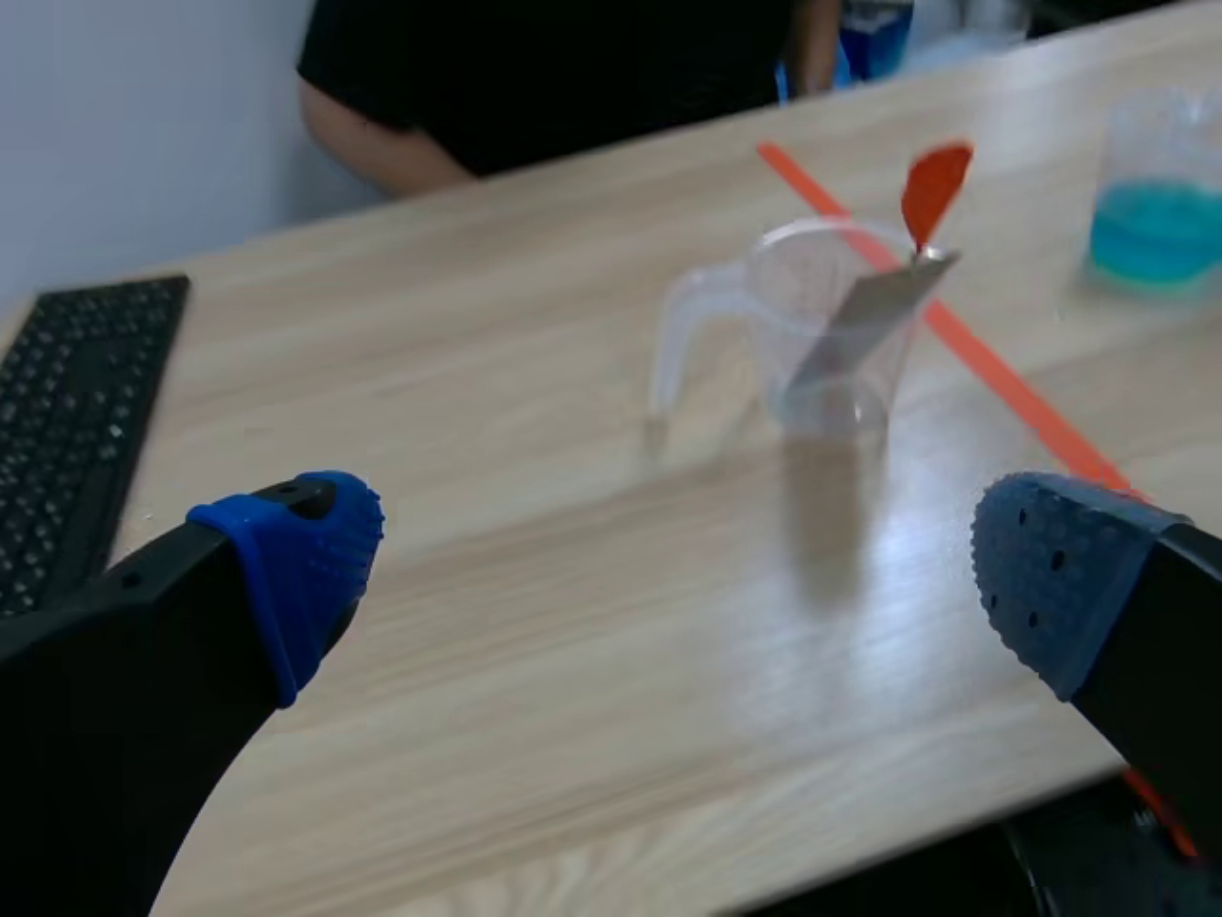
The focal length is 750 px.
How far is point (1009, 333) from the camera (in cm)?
44.3
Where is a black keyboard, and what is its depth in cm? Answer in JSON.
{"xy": [83, 367], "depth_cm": 51.4}
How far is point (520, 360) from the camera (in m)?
0.483
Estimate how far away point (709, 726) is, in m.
0.309
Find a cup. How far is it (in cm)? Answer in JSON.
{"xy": [799, 272], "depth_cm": 40.1}
